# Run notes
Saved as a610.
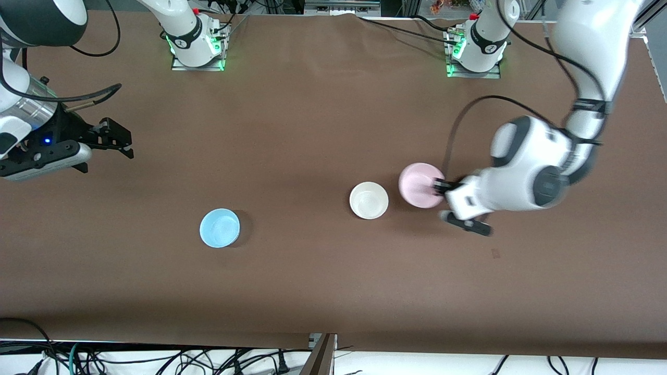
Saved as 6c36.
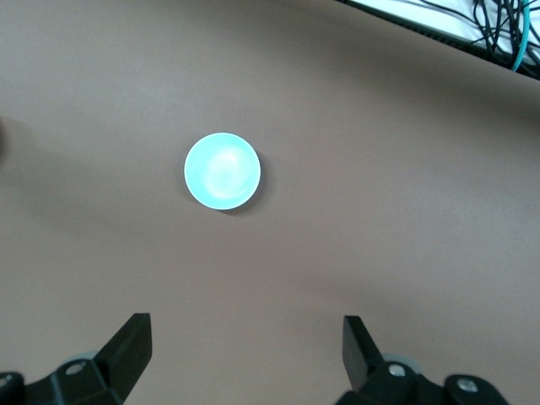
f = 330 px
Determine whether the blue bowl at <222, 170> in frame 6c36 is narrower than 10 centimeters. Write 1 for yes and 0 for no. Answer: 0
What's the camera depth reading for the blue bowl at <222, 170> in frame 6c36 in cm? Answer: approx. 54.8 centimeters
